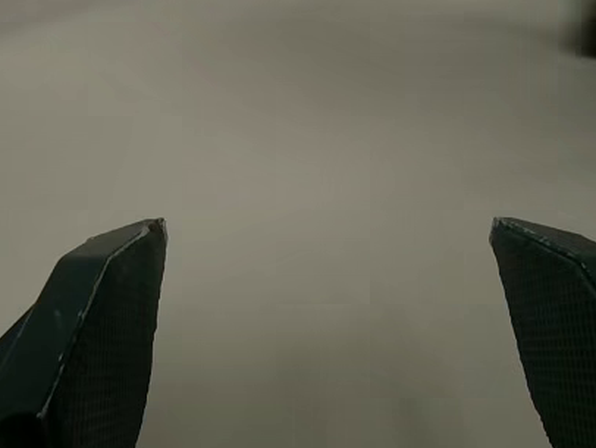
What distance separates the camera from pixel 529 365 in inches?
3.67

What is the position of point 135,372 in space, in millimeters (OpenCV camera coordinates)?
(-23, 21, 82)

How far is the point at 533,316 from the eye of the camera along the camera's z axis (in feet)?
0.299

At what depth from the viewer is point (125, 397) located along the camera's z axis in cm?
7.7

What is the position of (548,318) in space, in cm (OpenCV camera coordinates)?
(3.6, 1.4, 8.6)

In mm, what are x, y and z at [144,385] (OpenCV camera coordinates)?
(-23, 24, 86)

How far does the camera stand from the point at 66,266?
0.074 metres

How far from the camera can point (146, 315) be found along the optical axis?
0.090 meters

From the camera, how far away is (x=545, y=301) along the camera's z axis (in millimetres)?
87

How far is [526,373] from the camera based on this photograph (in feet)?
0.310

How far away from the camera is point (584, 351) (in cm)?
7.6

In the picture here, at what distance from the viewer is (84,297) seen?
2.70 inches
